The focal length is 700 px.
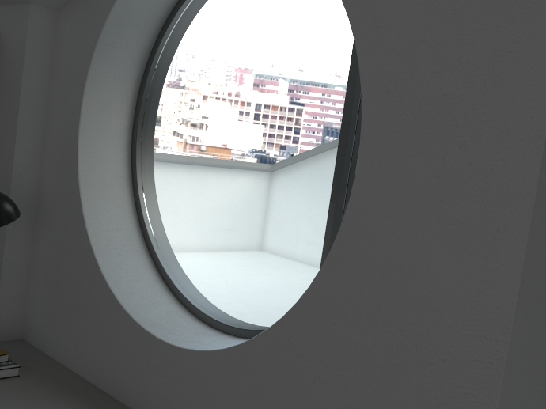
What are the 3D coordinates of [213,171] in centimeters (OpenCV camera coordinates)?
(-185, -103, 2177)

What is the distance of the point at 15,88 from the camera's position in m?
3.05

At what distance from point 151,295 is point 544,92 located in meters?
1.76

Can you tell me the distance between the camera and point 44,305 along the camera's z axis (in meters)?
3.07

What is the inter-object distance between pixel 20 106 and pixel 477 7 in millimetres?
2070

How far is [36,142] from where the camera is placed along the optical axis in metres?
3.09

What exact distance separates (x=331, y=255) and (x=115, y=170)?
1404 mm

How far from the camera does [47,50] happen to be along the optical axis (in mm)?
3057

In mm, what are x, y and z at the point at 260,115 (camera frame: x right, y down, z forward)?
(-552, -3999, 31666)

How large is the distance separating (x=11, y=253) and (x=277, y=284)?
18286mm

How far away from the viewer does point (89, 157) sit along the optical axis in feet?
9.70

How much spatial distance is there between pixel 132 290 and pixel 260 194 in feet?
64.4

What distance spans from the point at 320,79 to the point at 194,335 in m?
30.0

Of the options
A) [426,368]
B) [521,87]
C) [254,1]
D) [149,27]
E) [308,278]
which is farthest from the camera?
[254,1]

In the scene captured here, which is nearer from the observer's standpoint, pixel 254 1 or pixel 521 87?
pixel 521 87

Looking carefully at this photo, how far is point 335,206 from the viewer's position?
1955 cm

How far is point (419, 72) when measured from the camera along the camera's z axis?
69.7 inches

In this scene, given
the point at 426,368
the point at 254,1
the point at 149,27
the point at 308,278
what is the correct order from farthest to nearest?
the point at 254,1 → the point at 308,278 → the point at 149,27 → the point at 426,368

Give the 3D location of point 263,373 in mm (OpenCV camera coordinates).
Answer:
(-30, 513, 2127)

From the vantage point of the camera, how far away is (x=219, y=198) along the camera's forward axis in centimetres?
2189

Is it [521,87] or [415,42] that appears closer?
[521,87]

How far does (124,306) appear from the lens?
8.73 feet

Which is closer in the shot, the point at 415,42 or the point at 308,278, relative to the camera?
the point at 415,42
